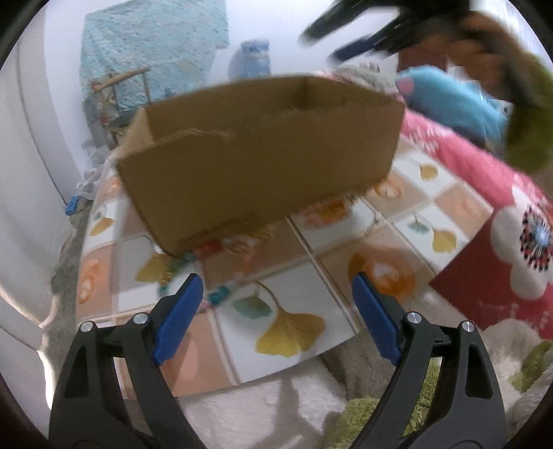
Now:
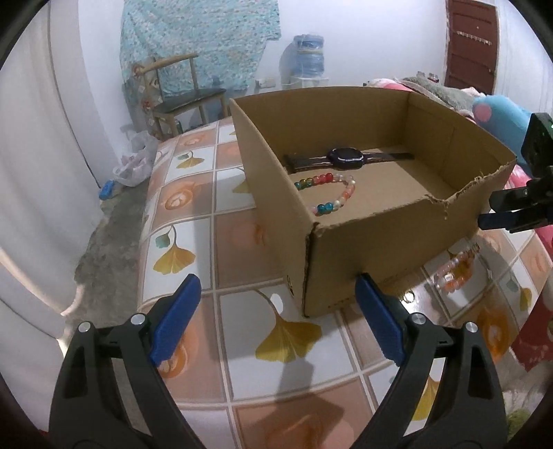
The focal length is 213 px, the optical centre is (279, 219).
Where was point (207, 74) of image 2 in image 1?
[160, 86]
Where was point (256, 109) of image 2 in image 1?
[160, 111]
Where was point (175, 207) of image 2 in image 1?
[109, 193]
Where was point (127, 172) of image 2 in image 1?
[89, 186]
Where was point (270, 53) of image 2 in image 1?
[219, 61]
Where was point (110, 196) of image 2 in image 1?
[75, 211]
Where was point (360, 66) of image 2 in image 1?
[307, 66]
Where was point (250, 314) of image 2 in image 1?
[137, 251]
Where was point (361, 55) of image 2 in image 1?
[307, 55]
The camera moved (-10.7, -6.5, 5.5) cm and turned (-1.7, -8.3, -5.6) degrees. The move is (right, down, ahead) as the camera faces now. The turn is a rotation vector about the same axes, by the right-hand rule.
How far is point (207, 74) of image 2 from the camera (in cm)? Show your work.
Match in image 1: (160, 86)
Lens distortion: too large to triangulate
Depth by eye ≈ 138.9 cm
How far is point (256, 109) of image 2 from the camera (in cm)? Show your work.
Match in image 1: (160, 111)
Lens distortion: too large to triangulate
Depth by eye ≈ 24.1 cm
